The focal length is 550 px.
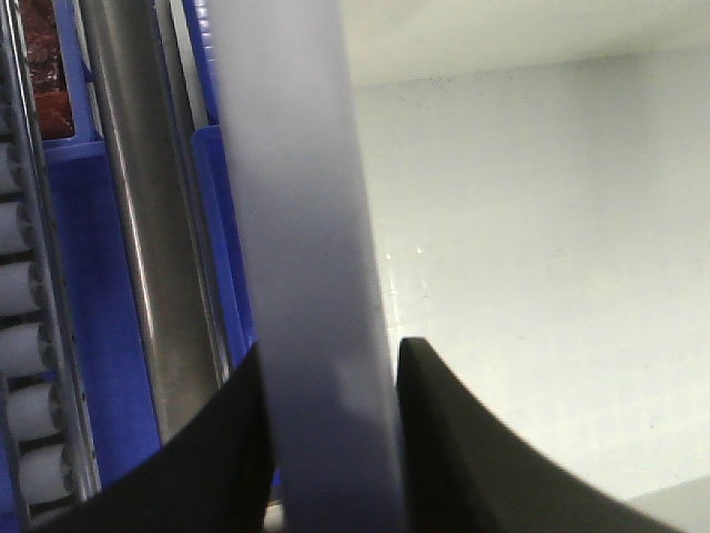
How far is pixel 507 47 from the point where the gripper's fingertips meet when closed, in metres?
0.182

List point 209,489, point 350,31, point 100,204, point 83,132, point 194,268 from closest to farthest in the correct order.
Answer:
point 209,489 → point 350,31 → point 194,268 → point 83,132 → point 100,204

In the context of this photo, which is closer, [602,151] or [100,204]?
[602,151]

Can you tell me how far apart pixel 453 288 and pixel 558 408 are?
0.273 ft

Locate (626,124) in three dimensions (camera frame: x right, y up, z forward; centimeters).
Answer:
(15.2, 6.3, 29.4)

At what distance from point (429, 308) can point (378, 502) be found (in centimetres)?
19.1

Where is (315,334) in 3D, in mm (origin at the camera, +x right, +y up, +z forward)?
(-4, -13, 80)

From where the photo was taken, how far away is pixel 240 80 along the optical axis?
2.97 inches

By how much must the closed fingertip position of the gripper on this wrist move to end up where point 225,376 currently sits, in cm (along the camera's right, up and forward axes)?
(-6.4, -4.3, 18.1)

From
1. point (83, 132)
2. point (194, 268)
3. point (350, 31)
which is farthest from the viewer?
point (83, 132)

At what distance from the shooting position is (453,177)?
277mm

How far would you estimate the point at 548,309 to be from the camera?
0.930 ft

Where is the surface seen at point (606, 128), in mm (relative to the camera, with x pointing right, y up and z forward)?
(140, 61, 292)

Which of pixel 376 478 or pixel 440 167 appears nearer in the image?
pixel 376 478

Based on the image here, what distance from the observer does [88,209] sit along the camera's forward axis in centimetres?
79.7

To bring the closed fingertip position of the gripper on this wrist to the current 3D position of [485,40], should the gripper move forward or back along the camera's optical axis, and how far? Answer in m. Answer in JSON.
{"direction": "forward", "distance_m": 0.100}

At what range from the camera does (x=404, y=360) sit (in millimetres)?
108

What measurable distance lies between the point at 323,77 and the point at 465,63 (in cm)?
19.6

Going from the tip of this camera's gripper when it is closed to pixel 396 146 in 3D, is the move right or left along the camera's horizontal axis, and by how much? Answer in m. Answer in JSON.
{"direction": "right", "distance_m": 0.026}

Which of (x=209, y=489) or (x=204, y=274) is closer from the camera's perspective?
(x=209, y=489)

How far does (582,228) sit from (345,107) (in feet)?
0.811

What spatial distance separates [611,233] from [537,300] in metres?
0.056

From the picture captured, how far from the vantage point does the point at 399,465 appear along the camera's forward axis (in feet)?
0.276

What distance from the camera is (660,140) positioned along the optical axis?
11.72 inches

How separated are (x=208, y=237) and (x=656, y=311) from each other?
9.84 inches

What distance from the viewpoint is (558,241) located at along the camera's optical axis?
0.940 ft

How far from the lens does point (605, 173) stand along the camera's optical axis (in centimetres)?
29.2
